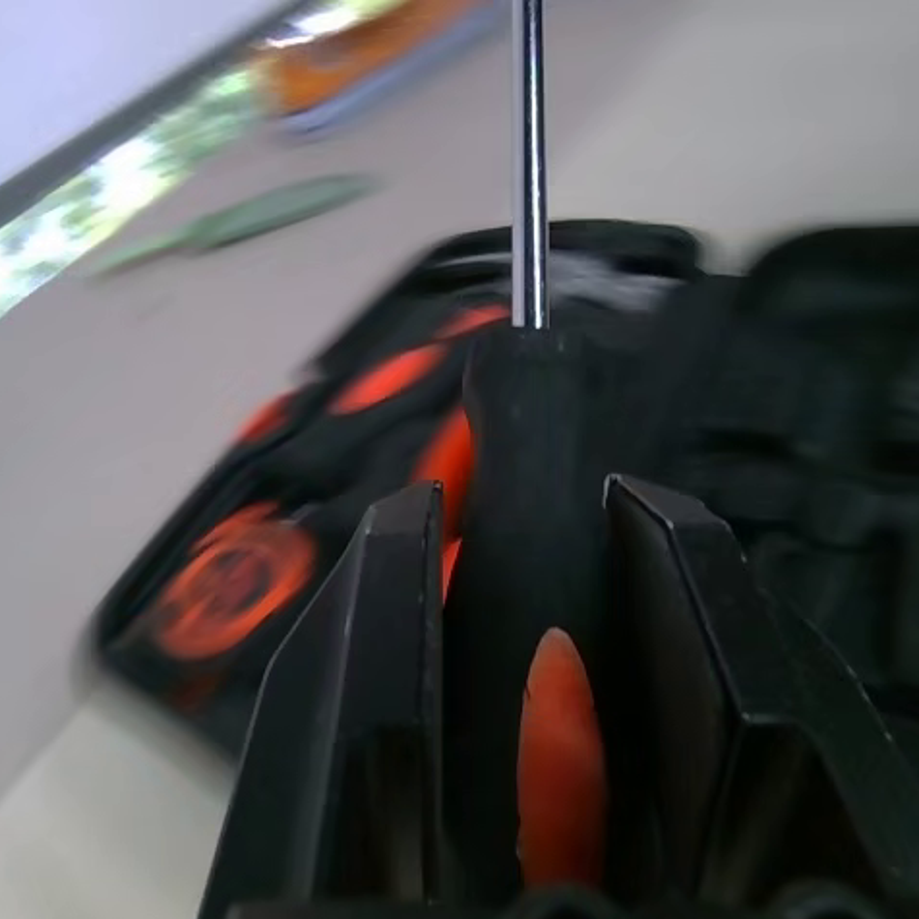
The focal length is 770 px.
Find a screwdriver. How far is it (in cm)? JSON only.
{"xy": [529, 571], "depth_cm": 8.5}
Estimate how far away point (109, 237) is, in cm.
58.3
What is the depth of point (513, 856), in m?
0.070
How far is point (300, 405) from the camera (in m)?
0.284
